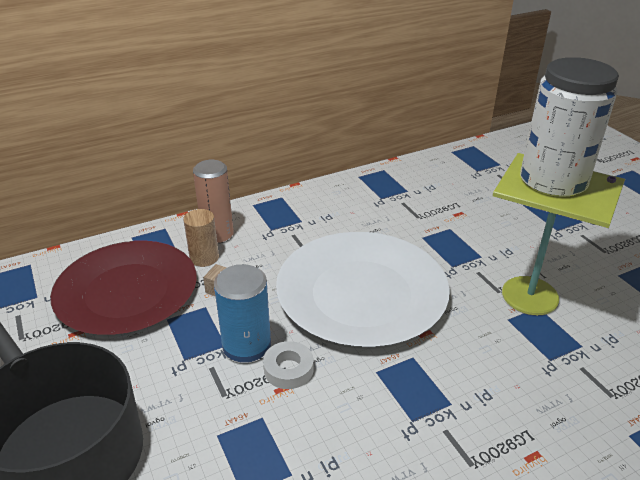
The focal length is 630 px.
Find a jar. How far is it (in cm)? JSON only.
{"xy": [568, 125], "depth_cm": 73.3}
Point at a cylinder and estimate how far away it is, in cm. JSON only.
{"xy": [201, 237], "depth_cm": 95.8}
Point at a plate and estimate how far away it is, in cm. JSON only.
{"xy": [123, 287], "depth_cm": 94.8}
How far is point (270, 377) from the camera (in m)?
0.798
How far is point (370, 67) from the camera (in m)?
1.468
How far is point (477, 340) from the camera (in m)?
0.867
